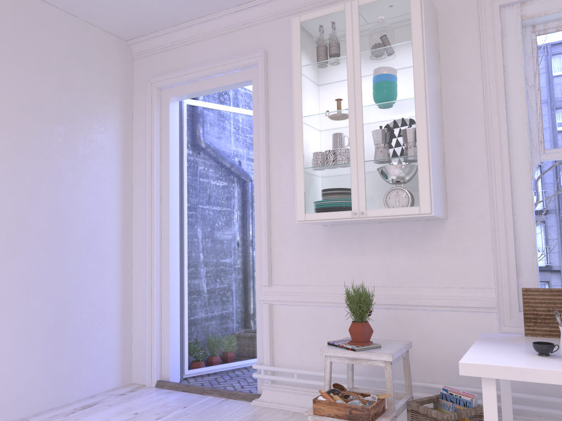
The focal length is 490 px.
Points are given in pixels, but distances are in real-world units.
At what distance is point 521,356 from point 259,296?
1896 mm

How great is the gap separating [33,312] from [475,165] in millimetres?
3039

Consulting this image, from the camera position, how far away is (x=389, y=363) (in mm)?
2464

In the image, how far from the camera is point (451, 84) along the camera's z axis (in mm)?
2955

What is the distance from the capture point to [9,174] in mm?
3251

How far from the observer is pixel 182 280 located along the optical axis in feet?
13.6

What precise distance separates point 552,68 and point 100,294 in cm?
350

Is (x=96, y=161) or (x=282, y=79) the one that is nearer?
(x=282, y=79)

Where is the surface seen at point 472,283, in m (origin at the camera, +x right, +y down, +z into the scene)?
(1.11, 0.43, 2.83)

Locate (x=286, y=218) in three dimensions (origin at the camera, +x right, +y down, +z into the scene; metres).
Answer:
(0.04, 0.06, 3.45)

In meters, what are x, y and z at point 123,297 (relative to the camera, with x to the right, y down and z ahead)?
(-1.31, 0.73, 4.04)

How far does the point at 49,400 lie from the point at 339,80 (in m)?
2.92

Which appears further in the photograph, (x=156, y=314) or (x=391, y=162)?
(x=156, y=314)

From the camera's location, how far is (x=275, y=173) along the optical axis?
352 centimetres

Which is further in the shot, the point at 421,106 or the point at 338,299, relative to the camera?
the point at 338,299

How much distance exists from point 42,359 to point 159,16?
8.85 feet

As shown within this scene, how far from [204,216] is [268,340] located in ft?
4.55

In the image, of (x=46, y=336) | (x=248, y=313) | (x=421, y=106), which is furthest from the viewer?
(x=248, y=313)

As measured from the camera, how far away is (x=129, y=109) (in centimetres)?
423

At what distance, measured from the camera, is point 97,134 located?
3.91m

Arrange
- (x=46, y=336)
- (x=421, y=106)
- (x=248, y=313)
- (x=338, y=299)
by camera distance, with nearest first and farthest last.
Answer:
(x=421, y=106), (x=338, y=299), (x=46, y=336), (x=248, y=313)

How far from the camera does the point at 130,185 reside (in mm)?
4186

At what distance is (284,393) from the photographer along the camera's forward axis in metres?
3.36
